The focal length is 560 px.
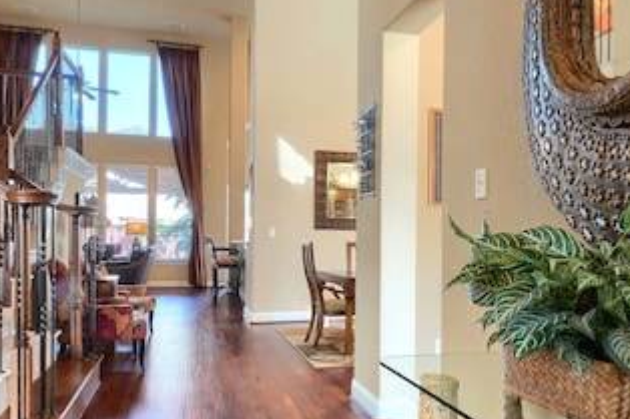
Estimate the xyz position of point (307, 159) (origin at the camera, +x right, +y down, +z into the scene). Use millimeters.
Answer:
(-73, -603, 7102)

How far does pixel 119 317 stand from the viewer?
165 inches

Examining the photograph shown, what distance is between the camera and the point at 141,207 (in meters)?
10.8

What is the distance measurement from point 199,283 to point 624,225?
9.94 metres

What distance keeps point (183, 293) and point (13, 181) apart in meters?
5.98

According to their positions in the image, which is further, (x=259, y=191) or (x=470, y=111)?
(x=259, y=191)

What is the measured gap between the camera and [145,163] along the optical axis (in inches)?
427

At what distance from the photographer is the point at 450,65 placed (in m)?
2.48

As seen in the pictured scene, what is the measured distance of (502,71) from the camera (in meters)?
2.04

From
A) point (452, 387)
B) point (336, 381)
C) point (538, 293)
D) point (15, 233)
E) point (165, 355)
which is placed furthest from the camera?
point (165, 355)

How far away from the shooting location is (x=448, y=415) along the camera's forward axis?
1344 millimetres

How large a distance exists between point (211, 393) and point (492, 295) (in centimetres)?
288

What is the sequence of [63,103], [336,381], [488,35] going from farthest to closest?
[63,103], [336,381], [488,35]

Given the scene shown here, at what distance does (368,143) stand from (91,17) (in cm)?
865

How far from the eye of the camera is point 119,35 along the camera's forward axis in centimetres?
1089

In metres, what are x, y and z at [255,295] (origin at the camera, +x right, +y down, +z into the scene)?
(-0.70, 1.06, 6.75)

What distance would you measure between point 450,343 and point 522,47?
3.94 ft

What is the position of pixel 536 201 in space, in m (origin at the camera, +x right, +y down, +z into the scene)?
(0.71, -0.02, 1.78)

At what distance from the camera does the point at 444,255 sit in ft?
8.24

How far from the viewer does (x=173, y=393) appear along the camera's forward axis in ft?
12.0

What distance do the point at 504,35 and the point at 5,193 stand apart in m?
2.20

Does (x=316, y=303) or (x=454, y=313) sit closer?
(x=454, y=313)

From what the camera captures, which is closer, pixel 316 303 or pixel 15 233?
pixel 15 233
